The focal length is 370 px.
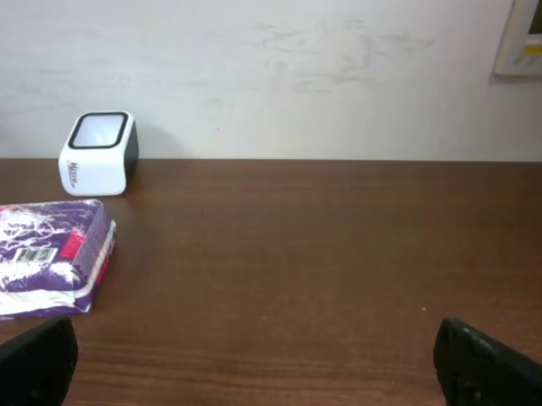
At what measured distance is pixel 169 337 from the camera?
300 mm

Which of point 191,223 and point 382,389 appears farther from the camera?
point 191,223

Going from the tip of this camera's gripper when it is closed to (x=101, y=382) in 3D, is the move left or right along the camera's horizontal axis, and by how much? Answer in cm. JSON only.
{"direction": "left", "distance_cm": 12.0}

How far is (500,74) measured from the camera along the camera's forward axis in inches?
22.07

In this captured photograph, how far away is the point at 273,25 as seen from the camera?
524mm

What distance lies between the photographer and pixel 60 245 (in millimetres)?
313

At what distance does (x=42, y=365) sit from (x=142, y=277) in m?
0.298

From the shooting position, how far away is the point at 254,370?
0.907 ft

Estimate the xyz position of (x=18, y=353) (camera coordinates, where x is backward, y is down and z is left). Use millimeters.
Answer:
(-71, 30, 51)

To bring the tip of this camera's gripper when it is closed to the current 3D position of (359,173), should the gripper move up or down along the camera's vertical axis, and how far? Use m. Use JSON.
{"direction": "up", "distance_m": 0.082}

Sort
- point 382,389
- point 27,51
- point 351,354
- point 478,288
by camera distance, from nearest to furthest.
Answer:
point 382,389 → point 351,354 → point 478,288 → point 27,51

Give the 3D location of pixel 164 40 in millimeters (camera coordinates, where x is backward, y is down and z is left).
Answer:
(-535, -243, 159)

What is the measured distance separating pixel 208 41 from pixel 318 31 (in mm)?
162

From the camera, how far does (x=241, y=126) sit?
0.604m

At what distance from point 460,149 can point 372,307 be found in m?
0.408

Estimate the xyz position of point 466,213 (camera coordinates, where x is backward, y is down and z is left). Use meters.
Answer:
(-0.482, 0.014, -0.251)

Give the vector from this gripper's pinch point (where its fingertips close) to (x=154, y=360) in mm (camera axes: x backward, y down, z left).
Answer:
(-187, 89, 87)

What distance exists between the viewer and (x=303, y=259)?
39.3cm

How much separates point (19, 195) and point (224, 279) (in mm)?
359

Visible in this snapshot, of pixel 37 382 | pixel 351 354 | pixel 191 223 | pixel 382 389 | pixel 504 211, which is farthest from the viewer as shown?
pixel 504 211

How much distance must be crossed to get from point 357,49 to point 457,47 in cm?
14.5

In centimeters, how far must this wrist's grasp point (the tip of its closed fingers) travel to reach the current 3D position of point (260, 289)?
26.4

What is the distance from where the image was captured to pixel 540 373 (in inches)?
2.63

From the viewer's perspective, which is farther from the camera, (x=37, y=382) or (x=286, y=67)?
(x=286, y=67)

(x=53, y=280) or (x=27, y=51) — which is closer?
(x=53, y=280)

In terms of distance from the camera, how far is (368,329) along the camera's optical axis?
31.3 centimetres

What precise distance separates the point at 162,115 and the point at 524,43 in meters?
0.546
